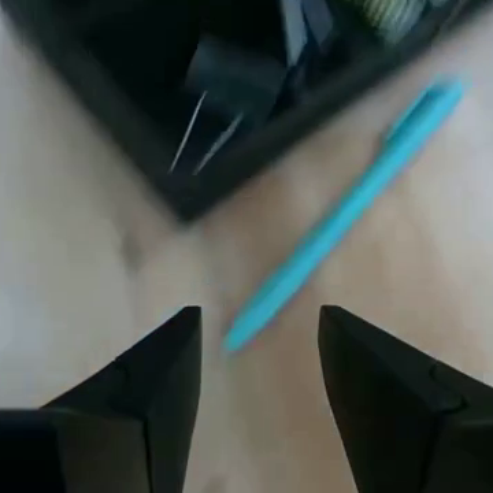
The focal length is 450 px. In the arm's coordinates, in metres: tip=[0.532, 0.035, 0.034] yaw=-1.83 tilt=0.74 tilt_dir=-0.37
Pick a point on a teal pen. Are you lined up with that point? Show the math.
Teal pen: pixel (337, 226)
Going straight down, the gripper lands at: (247, 348)
Offset right in the image ≈ 0.032 m
Offset up in the image ≈ 0.040 m
Image right, in the arm's axes = (cos(yaw), sin(yaw)) = (cos(-1.83), sin(-1.83)) = (-0.256, -0.967)
Image up, in the arm's axes = (-sin(yaw), cos(yaw)) = (0.967, -0.256)
Move = offset right × image right + offset up × image up = 0.032 × (-0.256, -0.967) + 0.040 × (0.967, -0.256) = (0.030, -0.041) m
Target = tip + move = (0.532, 0.035) + (0.030, -0.041) = (0.562, -0.006) m
Distance to move = √(0.030² + (-0.041)²) = 0.051 m
Lined up (within 0.02 m)? 0.051 ≥ 0.02, so no
